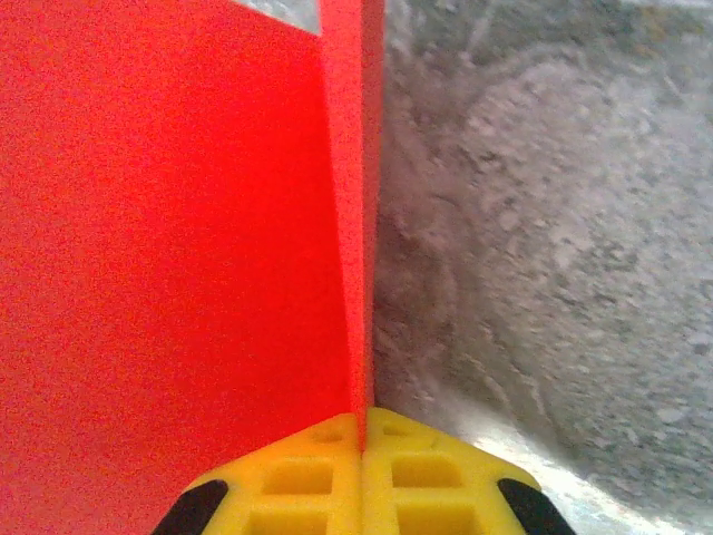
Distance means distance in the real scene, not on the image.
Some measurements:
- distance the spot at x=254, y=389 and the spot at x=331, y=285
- The 3D distance between the spot at x=254, y=389 and the spot at x=331, y=285 comes to 3.8 centimetres.
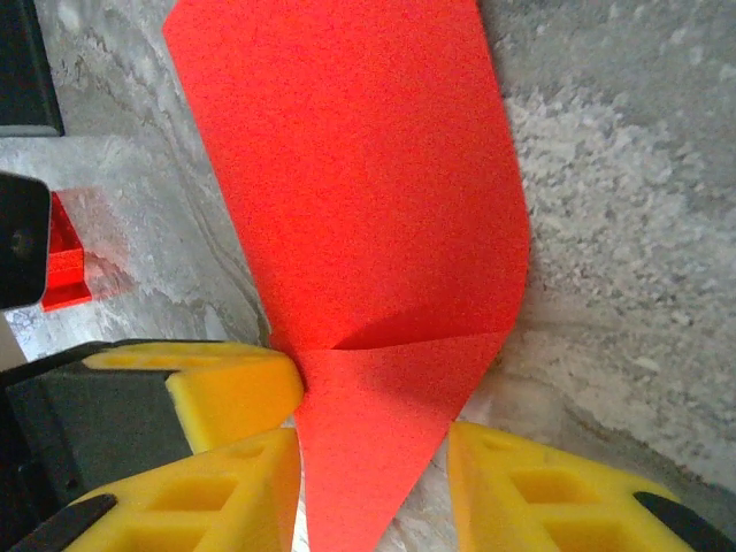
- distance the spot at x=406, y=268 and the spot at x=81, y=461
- The 3D distance between the spot at x=406, y=268 and the spot at x=81, y=461 comes to 10.3 centimetres.
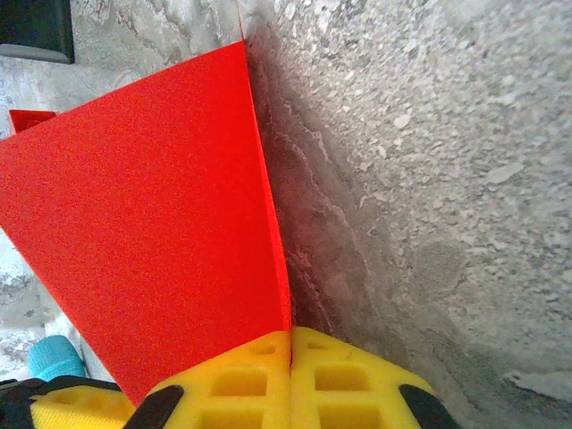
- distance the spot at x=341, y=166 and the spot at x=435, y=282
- The 3D distance between the spot at x=341, y=166 and the spot at x=435, y=282 comes to 3.5 centimetres.
